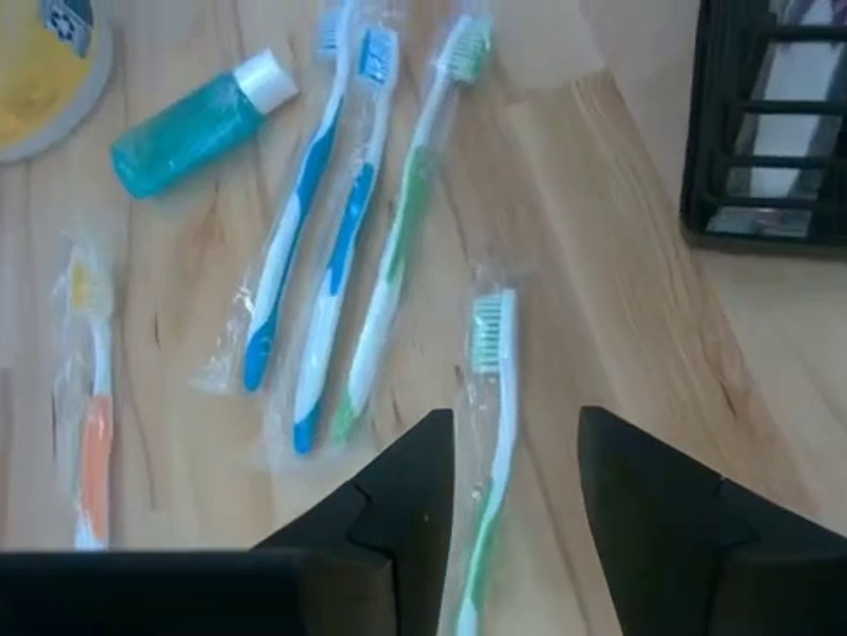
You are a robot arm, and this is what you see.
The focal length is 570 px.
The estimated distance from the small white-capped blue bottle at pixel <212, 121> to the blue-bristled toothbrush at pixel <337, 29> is 0.07 meters.
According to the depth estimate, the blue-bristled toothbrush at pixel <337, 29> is 0.26 meters from the camera.
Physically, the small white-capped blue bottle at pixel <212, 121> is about 0.09 meters in length.
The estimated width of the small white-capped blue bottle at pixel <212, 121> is 0.03 meters.
